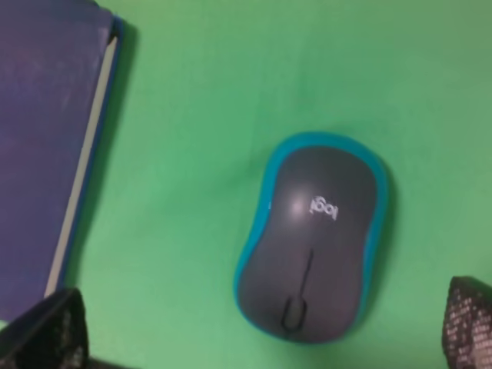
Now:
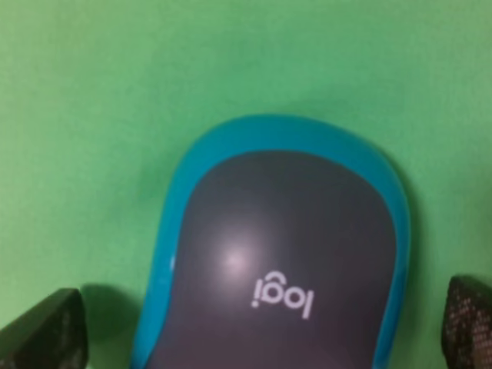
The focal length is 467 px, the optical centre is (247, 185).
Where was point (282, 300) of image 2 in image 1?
[323, 210]
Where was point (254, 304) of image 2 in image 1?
[310, 211]
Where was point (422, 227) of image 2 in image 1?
[397, 197]
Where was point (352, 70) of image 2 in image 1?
[363, 111]
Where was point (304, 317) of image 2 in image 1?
[333, 218]
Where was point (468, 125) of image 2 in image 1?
[423, 144]
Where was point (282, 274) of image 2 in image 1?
[324, 198]
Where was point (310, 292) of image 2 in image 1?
[336, 207]
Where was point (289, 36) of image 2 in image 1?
[331, 92]
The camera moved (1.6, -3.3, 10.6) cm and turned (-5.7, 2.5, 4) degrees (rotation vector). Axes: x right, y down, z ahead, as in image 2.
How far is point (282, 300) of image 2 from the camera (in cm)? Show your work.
In image 1: (323, 210)
Lens distortion: small
With the camera's turn undone = (323, 210) rotated by (5.7, -2.5, -4) degrees = (302, 159)
Parallax in y = 159 - 300 = -141 px
Pixels from centre = 159 - 185 = -26 px
Depth = (focal length × move down - pixels from centre × move ahead) / parallax = (467 × (-3.3) - (-26) × 10.6) / (-141) = (-1541.1 - (-275.6)) / (-141) = -1265.5 / (-141) = 9.0 cm
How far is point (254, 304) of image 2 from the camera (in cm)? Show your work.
In image 1: (310, 211)
Lens distortion: small
With the camera's turn undone = (310, 211) rotated by (5.7, -2.5, -4) degrees = (289, 161)
Parallax in y = 161 - 304 = -143 px
Pixels from centre = 161 - 185 = -24 px
Depth = (focal length × move down - pixels from centre × move ahead) / parallax = (467 × (-3.3) - (-24) × 10.6) / (-143) = (-1541.1 - (-254.4)) / (-143) = -1286.7 / (-143) = 9.0 cm
